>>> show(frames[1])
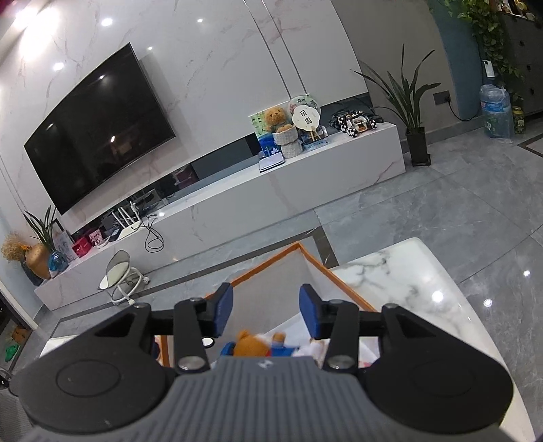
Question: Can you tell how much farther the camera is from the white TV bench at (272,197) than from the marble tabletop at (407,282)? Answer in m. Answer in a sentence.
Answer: The range offset of the white TV bench at (272,197) beyond the marble tabletop at (407,282) is 1.07 metres.

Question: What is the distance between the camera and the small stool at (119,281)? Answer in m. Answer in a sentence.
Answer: From the lens, the small stool at (119,281) is about 1.33 metres away.

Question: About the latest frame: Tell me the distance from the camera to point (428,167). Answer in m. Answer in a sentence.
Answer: The scene depth at point (428,167) is 1.28 metres.

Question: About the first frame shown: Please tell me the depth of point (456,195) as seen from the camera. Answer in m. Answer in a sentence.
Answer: The camera is separated from point (456,195) by 0.98 metres.

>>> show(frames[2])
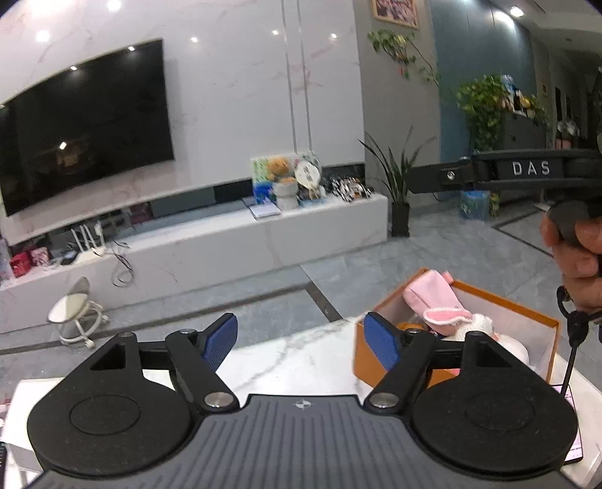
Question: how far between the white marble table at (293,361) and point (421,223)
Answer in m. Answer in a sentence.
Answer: Between the white marble table at (293,361) and point (421,223), the distance is 1.86 metres.

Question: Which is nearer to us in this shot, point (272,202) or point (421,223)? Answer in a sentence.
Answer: Comparing point (272,202) and point (421,223), the smaller distance from the camera belongs to point (272,202).

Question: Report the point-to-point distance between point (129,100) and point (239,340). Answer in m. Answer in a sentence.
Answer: The distance separating point (129,100) and point (239,340) is roughly 1.29 metres.

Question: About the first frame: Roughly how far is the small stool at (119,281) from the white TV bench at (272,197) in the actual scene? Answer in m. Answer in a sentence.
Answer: The small stool at (119,281) and the white TV bench at (272,197) are 1.05 metres apart.

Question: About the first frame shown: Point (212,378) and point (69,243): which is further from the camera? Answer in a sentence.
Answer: Out of point (212,378) and point (69,243), the one further from the camera is point (69,243).

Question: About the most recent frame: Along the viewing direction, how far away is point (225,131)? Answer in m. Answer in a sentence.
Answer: The scene depth at point (225,131) is 1.43 metres.

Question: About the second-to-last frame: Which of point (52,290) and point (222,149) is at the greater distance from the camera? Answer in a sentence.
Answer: Measured from the camera, the farther of point (52,290) and point (222,149) is point (52,290).

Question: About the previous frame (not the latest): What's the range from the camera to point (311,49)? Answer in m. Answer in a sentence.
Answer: From the lens, point (311,49) is about 1.21 metres away.

